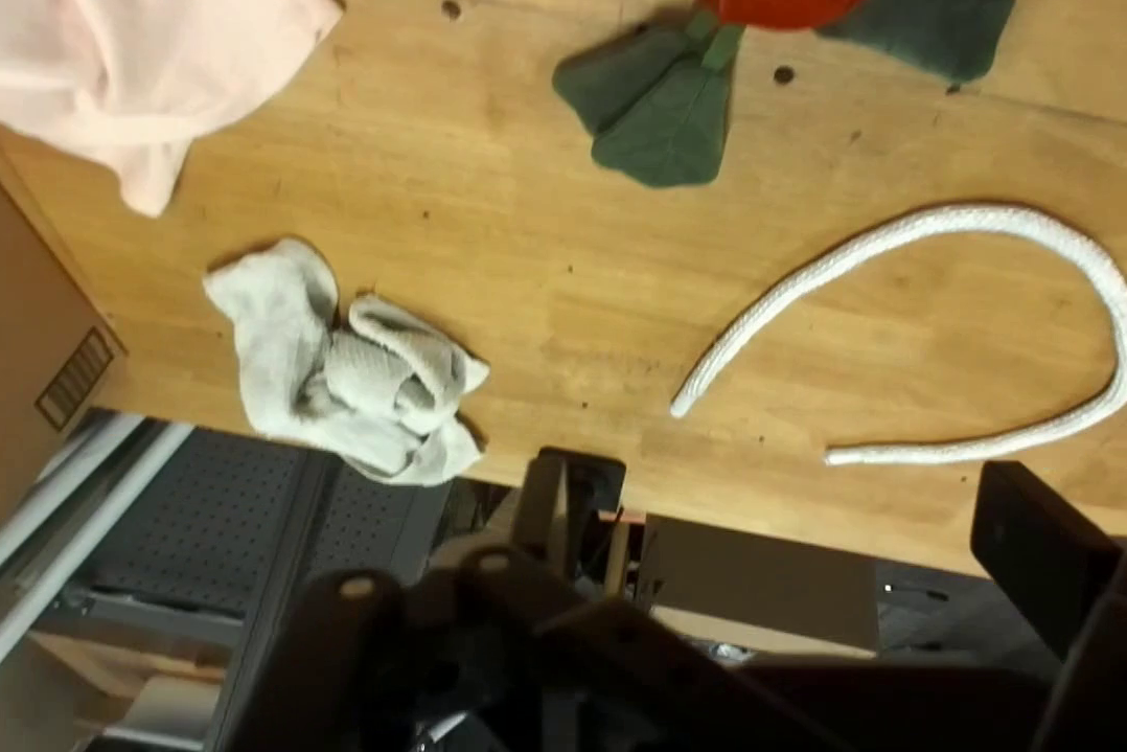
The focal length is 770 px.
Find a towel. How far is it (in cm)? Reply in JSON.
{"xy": [353, 389], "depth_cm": 52.0}
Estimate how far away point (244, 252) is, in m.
0.52
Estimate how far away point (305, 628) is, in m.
0.10
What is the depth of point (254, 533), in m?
1.19
